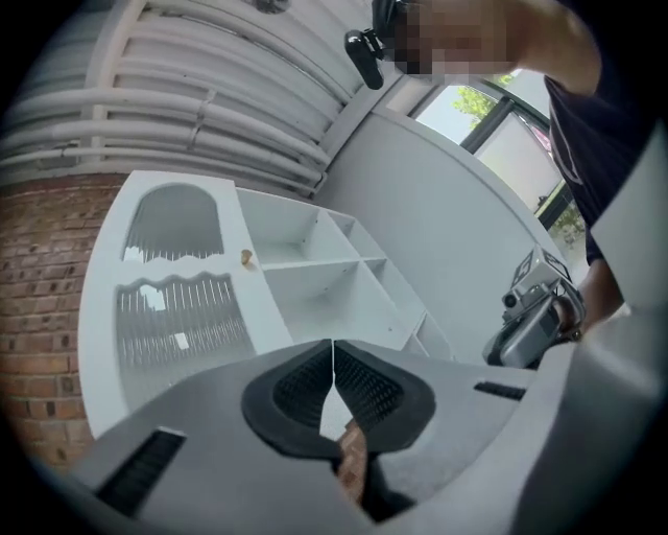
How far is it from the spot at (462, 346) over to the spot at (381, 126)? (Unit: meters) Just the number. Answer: 1.783
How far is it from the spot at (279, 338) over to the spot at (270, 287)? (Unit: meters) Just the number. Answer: 0.197
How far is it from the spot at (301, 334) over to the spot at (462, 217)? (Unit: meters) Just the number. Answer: 1.087
